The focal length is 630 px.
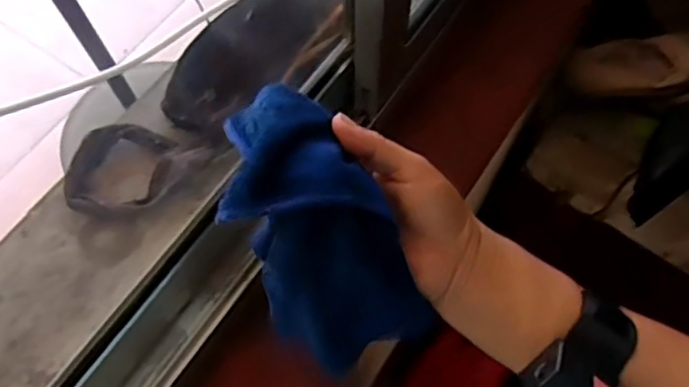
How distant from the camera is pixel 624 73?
2.526 ft

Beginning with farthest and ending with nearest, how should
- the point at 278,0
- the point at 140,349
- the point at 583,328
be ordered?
1. the point at 278,0
2. the point at 140,349
3. the point at 583,328

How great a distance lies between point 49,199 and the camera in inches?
23.33

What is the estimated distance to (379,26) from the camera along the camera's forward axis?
46.8 cm

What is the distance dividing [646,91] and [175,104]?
1.914 ft

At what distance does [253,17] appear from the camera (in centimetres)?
63.5

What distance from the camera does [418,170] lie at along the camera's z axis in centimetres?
36.1

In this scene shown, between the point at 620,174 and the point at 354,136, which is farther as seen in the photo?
the point at 620,174

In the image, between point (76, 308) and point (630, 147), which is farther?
point (630, 147)

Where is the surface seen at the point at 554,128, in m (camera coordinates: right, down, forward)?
(0.276, -0.085, 0.814)

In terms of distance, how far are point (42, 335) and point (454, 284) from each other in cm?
37.4

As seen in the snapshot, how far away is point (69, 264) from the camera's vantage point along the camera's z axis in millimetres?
576

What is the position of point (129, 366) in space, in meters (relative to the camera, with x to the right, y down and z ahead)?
(-0.177, 0.142, 0.529)

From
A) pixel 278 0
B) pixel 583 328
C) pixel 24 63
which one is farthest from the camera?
pixel 24 63

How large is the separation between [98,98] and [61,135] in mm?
179

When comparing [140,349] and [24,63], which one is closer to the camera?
[140,349]

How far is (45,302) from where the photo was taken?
0.56 m

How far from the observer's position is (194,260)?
540 mm

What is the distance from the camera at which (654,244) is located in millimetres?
799

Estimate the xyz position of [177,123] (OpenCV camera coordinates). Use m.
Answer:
(-0.163, -0.069, 0.621)

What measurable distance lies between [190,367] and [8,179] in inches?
46.73

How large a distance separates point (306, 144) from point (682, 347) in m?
0.25

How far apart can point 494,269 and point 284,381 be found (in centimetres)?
24.3
